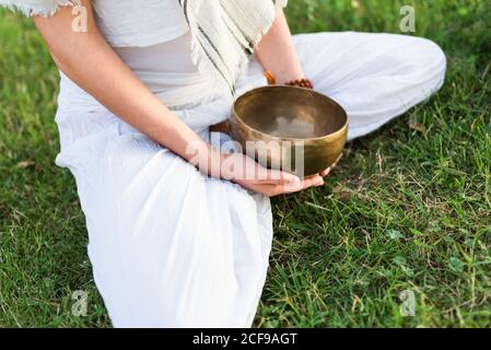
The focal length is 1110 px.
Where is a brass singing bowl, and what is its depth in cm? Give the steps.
Location: (290, 128)
Edges: (232, 115), (345, 141)
Size in the image = √((345 - 232)² + (141 - 115)²) = 116 px
Physical size ≈ 17.3 cm
Depth = focal length × physical size / size in the image = 1110 × 17.3 / 116 = 165.5 cm
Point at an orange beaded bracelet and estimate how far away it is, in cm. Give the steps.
Location: (289, 83)
Edges: (265, 76), (313, 85)
Size in the image = √((313 - 265)² + (85 - 76)²) = 49 px
Physical size ≈ 7.6 cm
Depth = focal length × physical size / size in the image = 1110 × 7.6 / 49 = 172.2 cm
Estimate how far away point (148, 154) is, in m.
1.512
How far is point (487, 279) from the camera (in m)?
1.445
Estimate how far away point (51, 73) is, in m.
2.087
